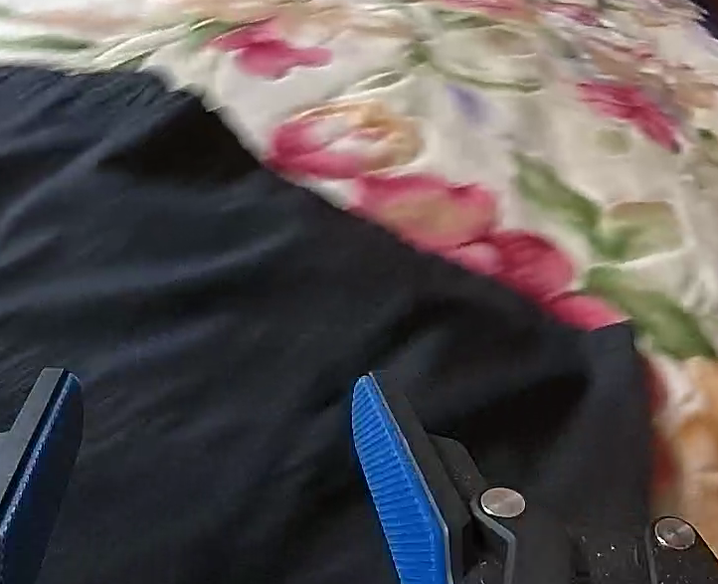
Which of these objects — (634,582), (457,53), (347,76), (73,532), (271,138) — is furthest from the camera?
(457,53)

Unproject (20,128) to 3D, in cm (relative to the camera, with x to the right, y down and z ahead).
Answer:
(-14.5, -7.0, 22.9)

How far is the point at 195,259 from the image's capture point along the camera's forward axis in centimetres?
20.2

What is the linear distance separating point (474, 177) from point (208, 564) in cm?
25.3

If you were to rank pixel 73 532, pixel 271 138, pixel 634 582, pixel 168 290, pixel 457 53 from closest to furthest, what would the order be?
pixel 634 582 < pixel 73 532 < pixel 168 290 < pixel 271 138 < pixel 457 53

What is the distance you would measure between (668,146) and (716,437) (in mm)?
307

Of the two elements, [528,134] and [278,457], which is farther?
[528,134]

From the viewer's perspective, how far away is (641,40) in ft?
2.459

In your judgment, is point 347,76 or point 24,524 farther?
point 347,76

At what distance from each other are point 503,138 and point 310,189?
16.8cm

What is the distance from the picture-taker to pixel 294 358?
0.177 meters

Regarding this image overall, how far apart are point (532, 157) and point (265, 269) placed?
23.1 cm

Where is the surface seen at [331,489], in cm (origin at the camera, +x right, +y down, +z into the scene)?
(-0.5, 5.2, 15.5)

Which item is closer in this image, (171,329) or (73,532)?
(73,532)

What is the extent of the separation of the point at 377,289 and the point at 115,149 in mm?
124

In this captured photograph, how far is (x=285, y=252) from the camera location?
0.708 feet

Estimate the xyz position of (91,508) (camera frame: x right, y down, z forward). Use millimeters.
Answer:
(-62, 55, 132)

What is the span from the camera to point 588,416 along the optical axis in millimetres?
199

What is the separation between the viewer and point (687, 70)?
686mm

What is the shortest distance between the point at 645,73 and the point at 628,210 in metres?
0.362

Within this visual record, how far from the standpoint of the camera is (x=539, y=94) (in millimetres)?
458

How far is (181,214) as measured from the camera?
0.715 ft

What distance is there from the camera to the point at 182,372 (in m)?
0.163
